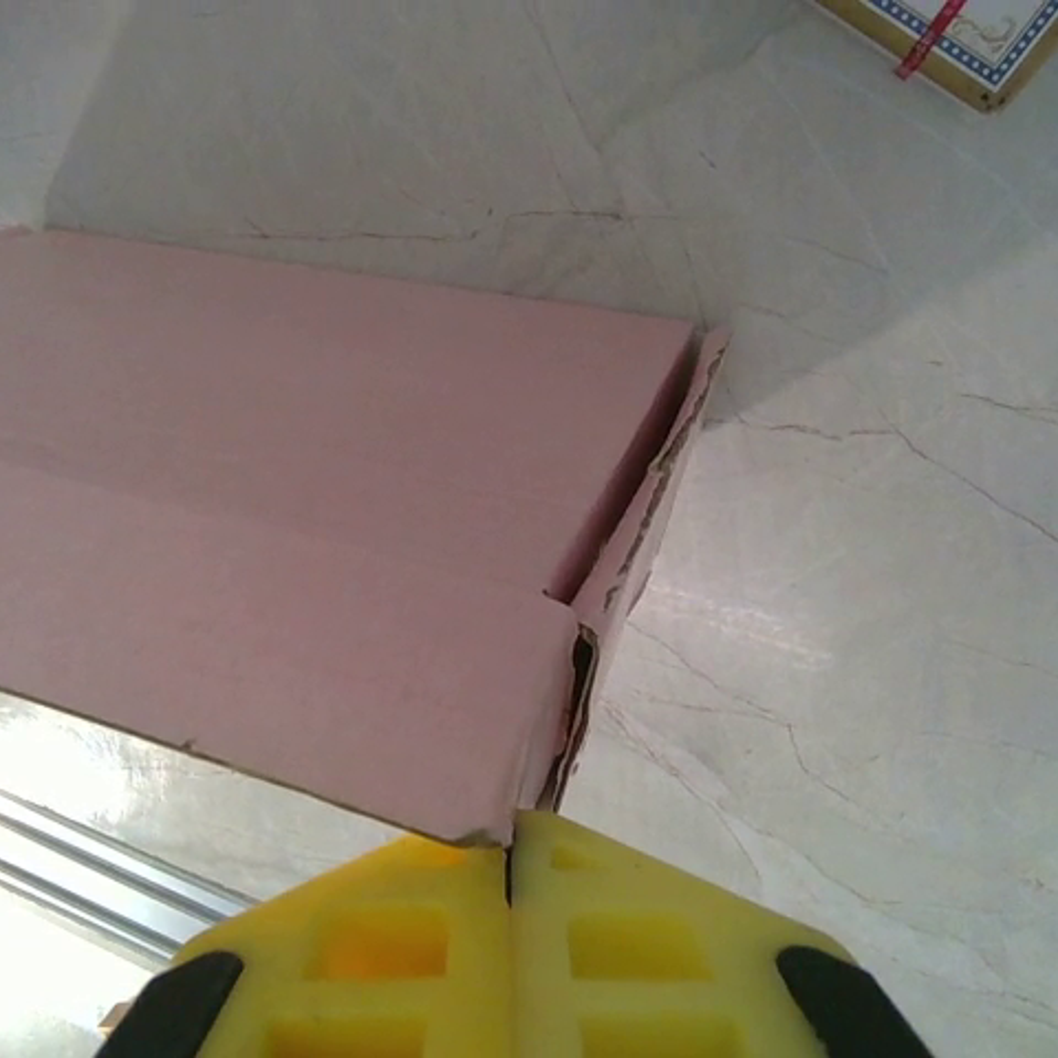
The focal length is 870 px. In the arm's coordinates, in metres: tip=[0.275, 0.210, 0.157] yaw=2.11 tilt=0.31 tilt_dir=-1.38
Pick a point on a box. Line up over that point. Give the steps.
Box: at (305, 527)
Where the gripper would land: (667, 480)
Gap right in the image ~ -0.033 m
Gap up in the image ~ 0.027 m, after correcting for the viewing angle (in raw pixels, the point is below the landing spot)
Image right, in the arm's axes = (cos(yaw), sin(yaw)) = (cos(2.11), sin(2.11)) = (-0.513, 0.858)
Image up, in the arm's axes = (-sin(yaw), cos(yaw)) = (-0.858, -0.513)
Move = gap right * image right + gap up * image up = -0.033 * (-0.513, 0.858) + 0.027 * (-0.858, -0.513) = (-0.006, -0.042) m
New position = tip + move = (0.275, 0.210) + (-0.006, -0.042) = (0.269, 0.168) m
Length of the move = sqrt((-0.006)**2 + (-0.042)**2) = 0.042 m
Lined up before moving (within 0.02 m)? 0.042 >= 0.02, so no
